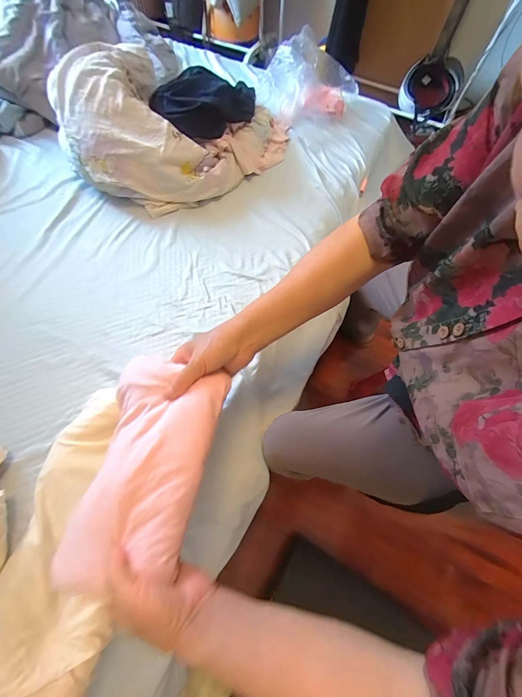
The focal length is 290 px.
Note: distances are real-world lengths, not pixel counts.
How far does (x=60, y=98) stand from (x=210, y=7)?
1517 mm

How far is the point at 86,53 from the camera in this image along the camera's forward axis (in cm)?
61.6

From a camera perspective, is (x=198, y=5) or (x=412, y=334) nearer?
(x=412, y=334)

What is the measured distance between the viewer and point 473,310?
0.267 metres

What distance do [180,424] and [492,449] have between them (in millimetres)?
281

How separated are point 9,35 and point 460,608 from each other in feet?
6.242

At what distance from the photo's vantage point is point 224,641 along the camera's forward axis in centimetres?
25.1

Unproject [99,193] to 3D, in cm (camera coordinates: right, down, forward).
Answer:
(-38.9, -37.2, 70.2)

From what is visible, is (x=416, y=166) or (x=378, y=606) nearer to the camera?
(x=416, y=166)

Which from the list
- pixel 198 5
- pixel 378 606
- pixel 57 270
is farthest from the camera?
pixel 198 5

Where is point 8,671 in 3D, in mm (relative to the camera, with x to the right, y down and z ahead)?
(-287, 367, 332)

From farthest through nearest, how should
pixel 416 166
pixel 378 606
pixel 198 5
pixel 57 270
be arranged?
pixel 198 5, pixel 378 606, pixel 57 270, pixel 416 166

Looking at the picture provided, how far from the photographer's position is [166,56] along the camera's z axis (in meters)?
0.944

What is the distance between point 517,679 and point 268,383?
46.7 cm

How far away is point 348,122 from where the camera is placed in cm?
85.8

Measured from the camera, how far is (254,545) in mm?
847

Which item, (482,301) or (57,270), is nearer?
(482,301)

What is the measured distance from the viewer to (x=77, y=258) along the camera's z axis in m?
0.628

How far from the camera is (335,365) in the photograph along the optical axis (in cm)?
106.0

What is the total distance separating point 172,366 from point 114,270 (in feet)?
1.267

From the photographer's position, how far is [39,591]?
37.4 centimetres

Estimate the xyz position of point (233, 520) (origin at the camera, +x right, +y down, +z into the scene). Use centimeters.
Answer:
(-5.2, 32.2, 54.9)

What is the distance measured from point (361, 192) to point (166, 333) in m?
0.662
